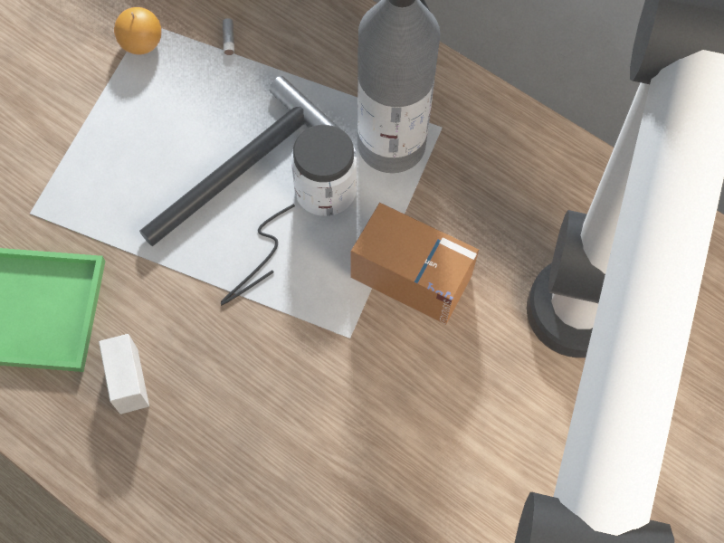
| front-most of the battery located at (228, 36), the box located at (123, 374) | The box. |
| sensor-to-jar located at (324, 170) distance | 117.3cm. |
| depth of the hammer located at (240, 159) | 126.4cm. |
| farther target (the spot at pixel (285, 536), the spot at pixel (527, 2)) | The spot at pixel (527, 2). |
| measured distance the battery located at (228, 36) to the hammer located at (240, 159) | 19.5cm. |
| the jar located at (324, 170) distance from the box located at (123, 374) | 32.2cm. |
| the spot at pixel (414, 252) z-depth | 115.6cm. |
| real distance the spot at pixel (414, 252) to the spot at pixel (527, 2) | 54.7cm. |
